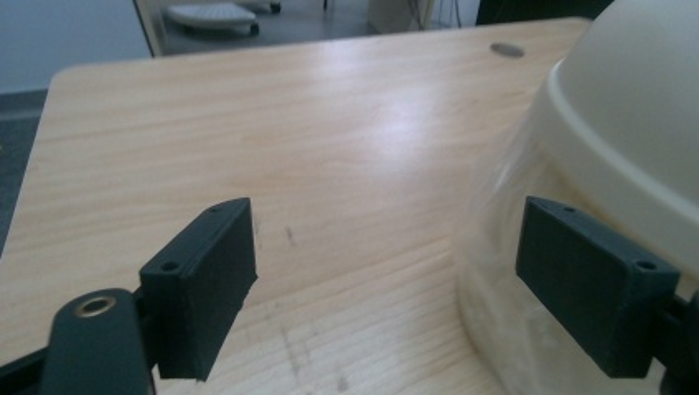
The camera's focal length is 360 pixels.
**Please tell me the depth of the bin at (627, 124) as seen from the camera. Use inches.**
4.1 in

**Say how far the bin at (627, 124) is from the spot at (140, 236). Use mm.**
262 mm

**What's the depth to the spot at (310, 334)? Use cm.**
20.3 cm

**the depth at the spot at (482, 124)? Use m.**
0.364 m

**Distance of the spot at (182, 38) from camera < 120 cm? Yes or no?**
no

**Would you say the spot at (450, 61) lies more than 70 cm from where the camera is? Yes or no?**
no

